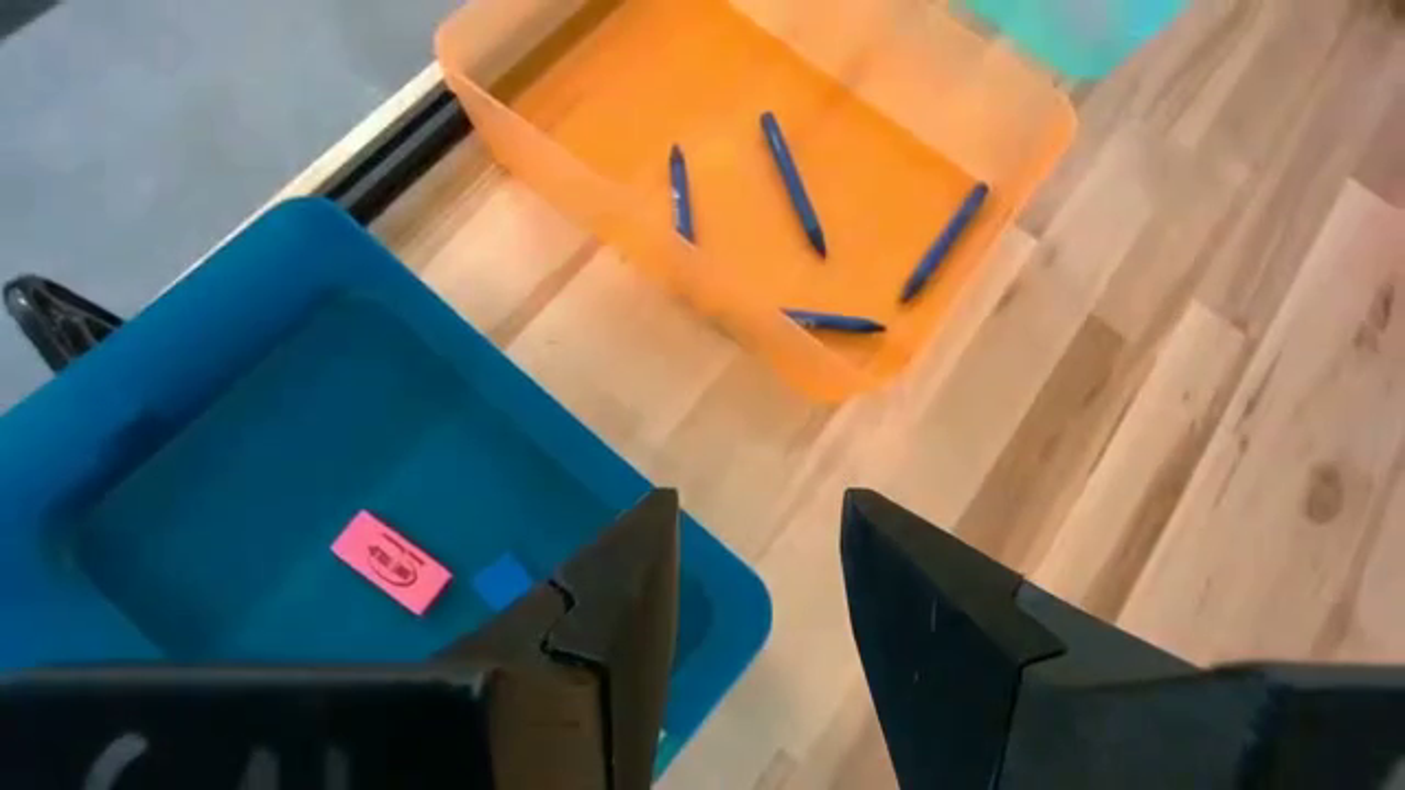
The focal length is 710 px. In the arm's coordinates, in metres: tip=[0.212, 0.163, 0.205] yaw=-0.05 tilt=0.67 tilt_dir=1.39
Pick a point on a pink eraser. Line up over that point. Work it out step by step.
Pink eraser: pixel (391, 562)
Spot straight below the gripper: (681, 599)
Offset right in the picture ≈ -0.124 m
Offset up in the picture ≈ 0.014 m
Picture right, in the arm's axes = (cos(yaw), sin(yaw)) = (cos(-0.05), sin(-0.05)) = (0.999, -0.050)
Picture up, in the arm's axes = (-sin(yaw), cos(yaw)) = (0.050, 0.999)
Move = offset right × picture right + offset up × picture up = -0.124 × (0.999, -0.050) + 0.014 × (0.050, 0.999) = (-0.123, 0.020) m
Target = tip + move = (0.212, 0.163) + (-0.123, 0.020) = (0.089, 0.183) m
Length of the move = √((-0.123)² + 0.020²) = 0.125 m
Lined up before the move (within 0.02 m)? 0.125 ≥ 0.02, so no
